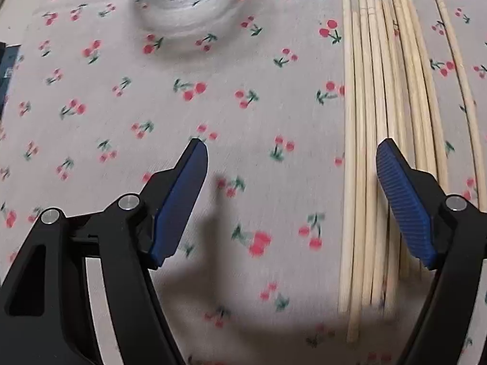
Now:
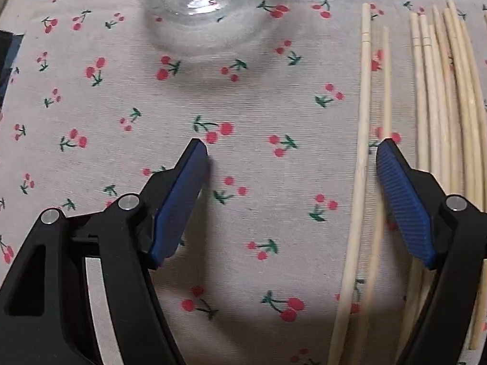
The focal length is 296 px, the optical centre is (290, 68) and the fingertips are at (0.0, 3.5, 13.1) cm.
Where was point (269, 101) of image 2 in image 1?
[235, 63]
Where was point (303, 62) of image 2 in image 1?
[263, 32]
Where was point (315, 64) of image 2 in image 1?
[273, 33]
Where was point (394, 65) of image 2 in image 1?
[343, 31]
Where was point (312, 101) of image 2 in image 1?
[271, 62]
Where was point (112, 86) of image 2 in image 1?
[106, 61]
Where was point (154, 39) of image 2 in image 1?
[141, 22]
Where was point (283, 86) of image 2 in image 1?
[247, 51]
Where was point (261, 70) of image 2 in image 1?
[229, 40]
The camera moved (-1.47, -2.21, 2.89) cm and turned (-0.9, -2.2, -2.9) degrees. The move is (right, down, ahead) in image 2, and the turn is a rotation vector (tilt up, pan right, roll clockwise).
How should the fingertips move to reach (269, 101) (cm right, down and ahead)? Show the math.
In image 1: (235, 63)
Lens distortion: small
Without the rotation = (235, 63) rotated by (0.9, 2.2, 2.9) degrees = (247, 56)
Shift in y = 56 − 101 = -45 px
Pixels from centre = 56 − 68 = -12 px
Depth = (focal length × move down − pixels from centre × move ahead) / shift = (296 × (-2.21) − (-12) × 2.89) / (-45) = (-654.16 − (-34.68)) / (-45) = -619.48 / (-45) = 13.8 cm
Right of the camera = (x − centre x) × depth / focal length = (269 − 290) × 13.8 / 296 = -1.0 cm
Down from the camera = (y − centre y) × depth / focal length = (101 − 68) × 13.8 / 296 = 1.5 cm
Offset = (right, down, depth) − fingertips = (-1.0, 1.5, 13.8) − (0.0, 3.5, 13.1) = (-1.0, -2.0, 0.7) cm
If I closed now, would that point be between the fingertips? maybe
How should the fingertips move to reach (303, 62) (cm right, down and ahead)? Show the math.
In image 1: (263, 32)
Lens distortion: small
Without the rotation = (263, 32) rotated by (0.9, 2.2, 2.9) degrees = (276, 26)
Shift in y = 26 − 62 = -36 px
Pixels from centre = 26 − 68 = -42 px
Depth = (focal length × move down − pixels from centre × move ahead) / shift = (296 × (-2.21) − (-42) × 2.89) / (-36) = (-654.16 − (-121.38)) / (-36) = -532.78 / (-36) = 14.8 cm
Right of the camera = (x − centre x) × depth / focal length = (303 − 290) × 14.8 / 296 = 0.7 cm
Down from the camera = (y − centre y) × depth / focal length = (62 − 68) × 14.8 / 296 = -0.3 cm
Offset = (right, down, depth) − fingertips = (0.7, -0.3, 14.8) − (0.0, 3.5, 13.1) = (0.7, -3.8, 1.7) cm
If I closed now, would that point be between the fingertips? no
